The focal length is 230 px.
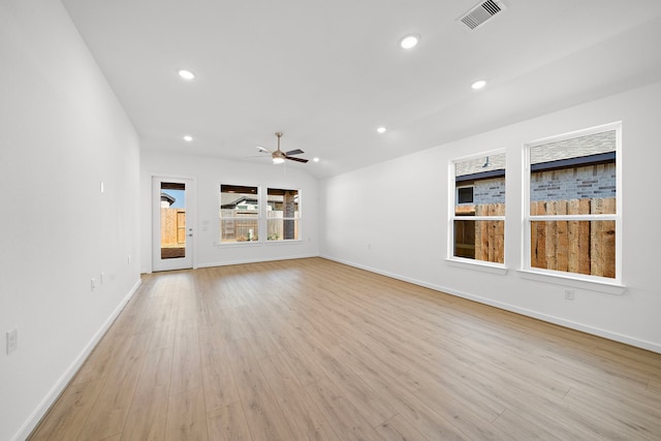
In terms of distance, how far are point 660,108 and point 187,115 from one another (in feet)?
19.3

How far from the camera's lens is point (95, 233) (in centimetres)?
248

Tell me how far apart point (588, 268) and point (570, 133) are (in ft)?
5.56

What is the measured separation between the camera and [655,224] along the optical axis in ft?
7.79

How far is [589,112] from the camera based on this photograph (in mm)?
2754

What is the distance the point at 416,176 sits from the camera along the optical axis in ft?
15.8

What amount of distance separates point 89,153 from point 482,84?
4.38 metres

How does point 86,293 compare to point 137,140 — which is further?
point 137,140

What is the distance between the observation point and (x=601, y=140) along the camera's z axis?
9.18 feet

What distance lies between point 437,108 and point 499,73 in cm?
92

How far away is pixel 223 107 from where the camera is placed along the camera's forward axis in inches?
141

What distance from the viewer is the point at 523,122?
10.8 ft

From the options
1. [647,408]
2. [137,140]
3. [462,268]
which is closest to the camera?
[647,408]

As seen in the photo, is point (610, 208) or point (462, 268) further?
point (462, 268)

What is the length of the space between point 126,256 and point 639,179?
6690 millimetres

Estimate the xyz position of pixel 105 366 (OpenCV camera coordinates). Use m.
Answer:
(-2.02, 1.31, 2.10)

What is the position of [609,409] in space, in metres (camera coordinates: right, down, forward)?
(1.95, 1.32, 1.63)

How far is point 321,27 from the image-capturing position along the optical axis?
2.04 m

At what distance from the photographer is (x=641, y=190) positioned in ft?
8.00

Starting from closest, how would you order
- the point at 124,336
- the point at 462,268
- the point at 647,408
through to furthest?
the point at 647,408, the point at 124,336, the point at 462,268

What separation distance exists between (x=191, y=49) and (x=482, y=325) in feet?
14.7

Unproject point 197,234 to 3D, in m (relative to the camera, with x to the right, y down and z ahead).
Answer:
(-3.57, 0.39, 6.28)

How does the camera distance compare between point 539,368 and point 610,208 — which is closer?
point 539,368
